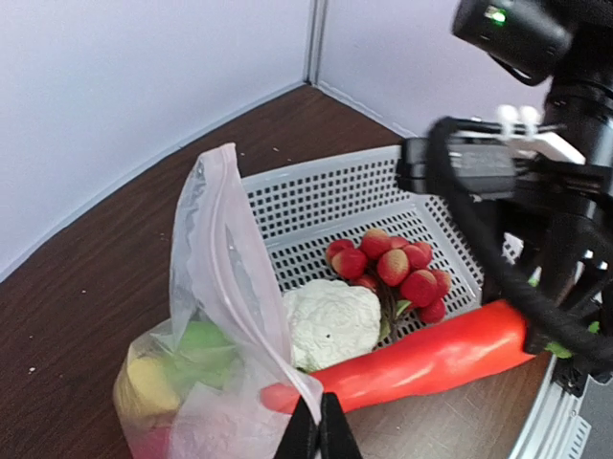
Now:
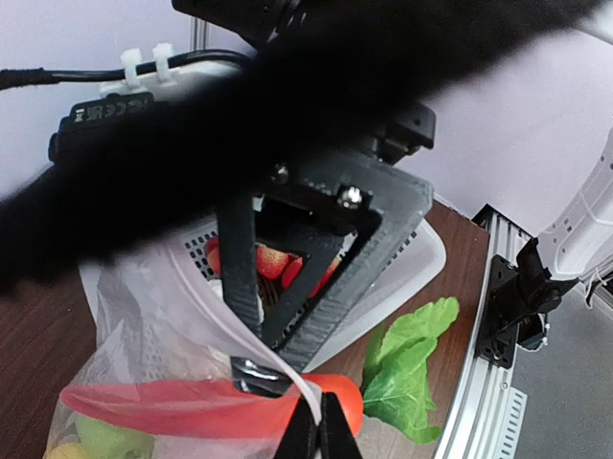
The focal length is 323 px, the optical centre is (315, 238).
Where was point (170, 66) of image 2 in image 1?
moved
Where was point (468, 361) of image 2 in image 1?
[545, 386]
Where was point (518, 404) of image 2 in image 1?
[582, 433]
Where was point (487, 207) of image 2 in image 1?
hidden
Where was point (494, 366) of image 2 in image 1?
[567, 393]
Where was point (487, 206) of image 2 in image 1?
hidden
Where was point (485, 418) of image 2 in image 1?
[551, 442]
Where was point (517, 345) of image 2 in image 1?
[590, 376]
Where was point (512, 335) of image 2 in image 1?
[587, 366]
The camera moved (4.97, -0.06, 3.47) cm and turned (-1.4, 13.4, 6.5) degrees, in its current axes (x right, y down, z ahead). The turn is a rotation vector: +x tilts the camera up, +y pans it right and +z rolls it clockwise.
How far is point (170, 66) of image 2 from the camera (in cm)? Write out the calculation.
In image 1: it moved, so can't triangulate
Estimated depth: about 9.7 cm
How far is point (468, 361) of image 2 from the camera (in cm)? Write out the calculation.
In image 1: (545, 386)
Lens distortion: too large to triangulate
Estimated depth: about 38.6 cm
